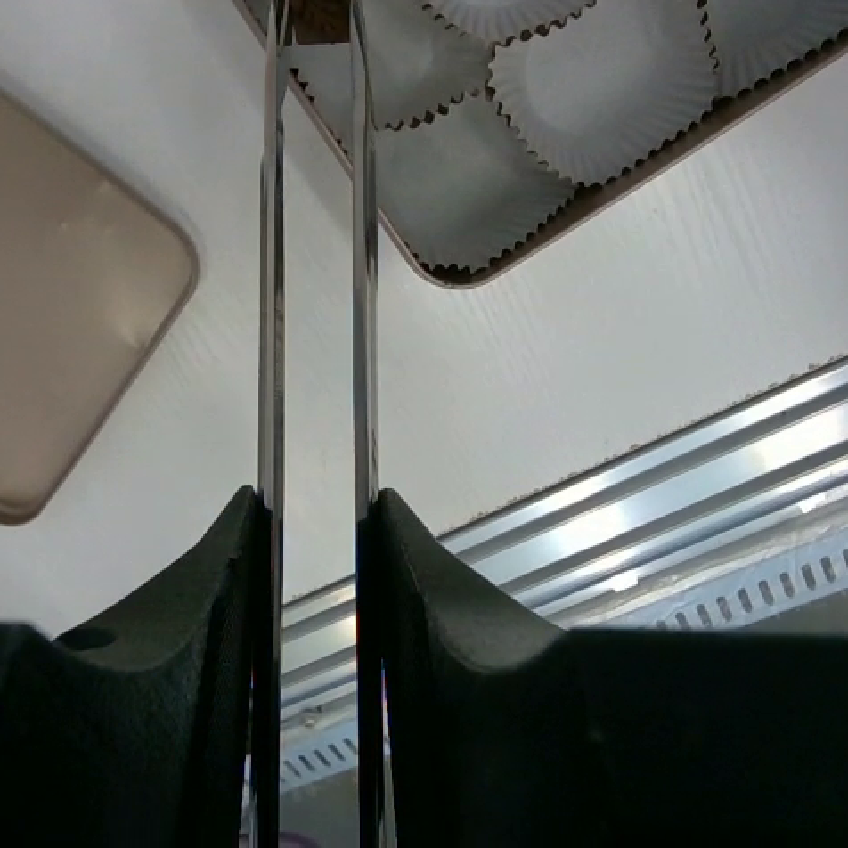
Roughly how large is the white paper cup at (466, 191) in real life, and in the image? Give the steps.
Actual span ≈ 6.0 cm
Endpoints: (408, 127), (516, 245)
Span in pixels = √((516 − 408)² + (245 − 127)²) = 160 px
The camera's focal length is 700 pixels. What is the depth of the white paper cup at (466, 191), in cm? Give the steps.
Depth = focal length × actual span ÷ span in pixels = 700 × 6.0 ÷ 160 = 26.2 cm
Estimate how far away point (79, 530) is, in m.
0.374
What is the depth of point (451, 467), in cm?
34.7
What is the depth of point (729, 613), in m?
0.378
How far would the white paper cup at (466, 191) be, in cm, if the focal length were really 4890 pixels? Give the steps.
Depth = focal length × actual span ÷ span in pixels = 4890 × 6.0 ÷ 160 = 183.4 cm
